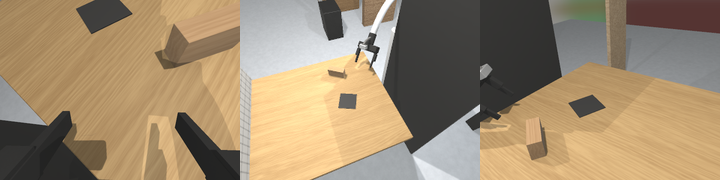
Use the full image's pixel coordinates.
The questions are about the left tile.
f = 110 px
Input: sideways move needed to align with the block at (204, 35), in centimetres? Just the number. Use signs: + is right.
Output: 10.0
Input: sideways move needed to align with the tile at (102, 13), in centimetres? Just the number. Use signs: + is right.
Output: -4.9
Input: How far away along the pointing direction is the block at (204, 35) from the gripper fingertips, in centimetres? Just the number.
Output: 6.0
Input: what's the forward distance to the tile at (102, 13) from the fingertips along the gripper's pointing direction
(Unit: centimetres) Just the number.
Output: 20.7
